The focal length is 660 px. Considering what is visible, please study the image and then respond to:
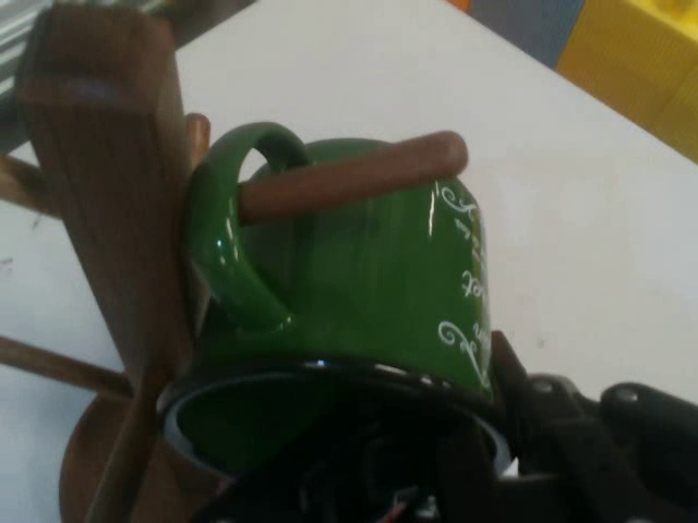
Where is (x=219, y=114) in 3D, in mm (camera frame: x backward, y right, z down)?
(-510, -100, -113)

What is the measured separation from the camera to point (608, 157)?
1.721ft

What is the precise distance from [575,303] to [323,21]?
316mm

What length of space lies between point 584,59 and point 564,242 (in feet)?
1.577

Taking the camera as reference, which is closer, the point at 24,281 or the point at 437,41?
the point at 24,281

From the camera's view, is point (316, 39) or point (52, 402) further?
point (316, 39)

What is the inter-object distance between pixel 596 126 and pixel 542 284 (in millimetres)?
160

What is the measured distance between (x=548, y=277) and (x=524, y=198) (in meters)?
0.067

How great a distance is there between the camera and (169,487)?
347 millimetres

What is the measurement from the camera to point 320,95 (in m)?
0.530

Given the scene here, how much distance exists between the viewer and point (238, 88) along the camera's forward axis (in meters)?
0.525

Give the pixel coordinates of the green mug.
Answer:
[360,271]

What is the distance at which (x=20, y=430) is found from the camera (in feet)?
1.258

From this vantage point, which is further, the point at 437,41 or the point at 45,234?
the point at 437,41

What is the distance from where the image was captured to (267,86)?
52.9 centimetres

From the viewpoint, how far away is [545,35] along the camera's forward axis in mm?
878

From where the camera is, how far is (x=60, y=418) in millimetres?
389

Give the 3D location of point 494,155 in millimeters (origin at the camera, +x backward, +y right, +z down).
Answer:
(-515, 113, -82)
